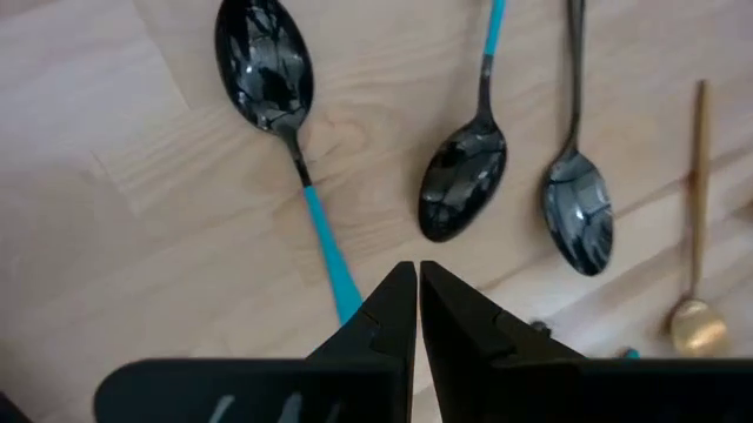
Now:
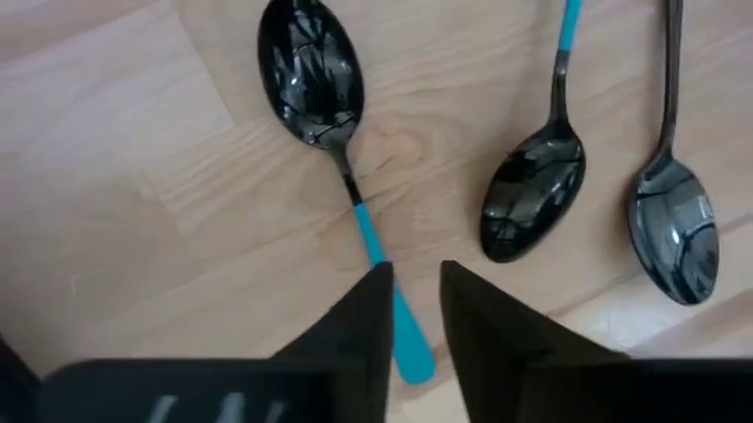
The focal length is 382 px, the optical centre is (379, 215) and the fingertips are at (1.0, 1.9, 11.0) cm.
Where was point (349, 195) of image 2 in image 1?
[300, 179]
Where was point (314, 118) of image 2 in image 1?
[270, 103]
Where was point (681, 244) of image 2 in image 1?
[584, 221]
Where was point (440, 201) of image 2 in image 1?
[382, 185]
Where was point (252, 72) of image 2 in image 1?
[208, 59]
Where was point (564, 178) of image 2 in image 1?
[489, 166]
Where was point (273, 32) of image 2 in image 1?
[230, 23]
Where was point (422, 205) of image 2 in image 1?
[366, 188]
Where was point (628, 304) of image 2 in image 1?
[545, 278]
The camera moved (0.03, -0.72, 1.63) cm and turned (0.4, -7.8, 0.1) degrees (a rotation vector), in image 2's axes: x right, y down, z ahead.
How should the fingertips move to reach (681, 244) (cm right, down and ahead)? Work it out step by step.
Same point in image 1: (584, 221)
Lens distortion: small, but the parallax is too slight for a reliable depth
Depth by eye: about 17.0 cm
Right of the camera: about 13.7 cm
Down from the camera: about 1.3 cm
From the fingertips = (right, down, depth) - fingertips = (13.7, 1.3, 17.0) - (1.0, 1.9, 11.0) = (12.7, -0.6, 6.0) cm
Would closing now pinch that exact spot? no
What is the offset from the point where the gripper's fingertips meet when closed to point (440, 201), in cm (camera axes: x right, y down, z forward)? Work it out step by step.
Same point in image 1: (382, 185)
Lens distortion: small
Corrected for the turn = (382, 185) rotated by (-0.4, 7.8, -0.1) degrees = (434, 187)
Parallax in y = 187 - 201 = -14 px
Pixels from centre = 187 - 215 = -28 px
Depth = (focal length * move down - pixels from centre * move ahead) / parallax = (382 * (-0.72) - (-28) * 1.63) / (-14) = (-275.04 - (-45.64)) / (-14) = -229.4 / (-14) = 16.4 cm
Right of the camera = (x - centre x) * depth / focal length = (440 - 379) * 16.4 / 382 = 2.6 cm
Down from the camera = (y - centre y) * depth / focal length = (201 - 215) * 16.4 / 382 = -0.6 cm
From the fingertips = (right, down, depth) - fingertips = (2.6, -0.6, 16.4) - (1.0, 1.9, 11.0) = (1.6, -2.5, 5.4) cm
Would closing now pinch that exact spot? no
